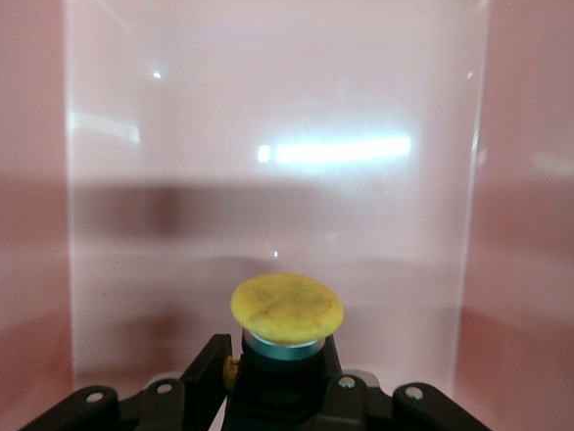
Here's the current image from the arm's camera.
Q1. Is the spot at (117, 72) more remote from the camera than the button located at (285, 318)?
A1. yes

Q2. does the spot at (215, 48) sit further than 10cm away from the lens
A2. yes

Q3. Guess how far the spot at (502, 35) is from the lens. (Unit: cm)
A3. 17.8cm

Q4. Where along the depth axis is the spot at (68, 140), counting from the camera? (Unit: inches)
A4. 7.9in

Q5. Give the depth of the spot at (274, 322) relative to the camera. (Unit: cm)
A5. 12.0cm

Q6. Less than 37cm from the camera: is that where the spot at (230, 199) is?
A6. yes

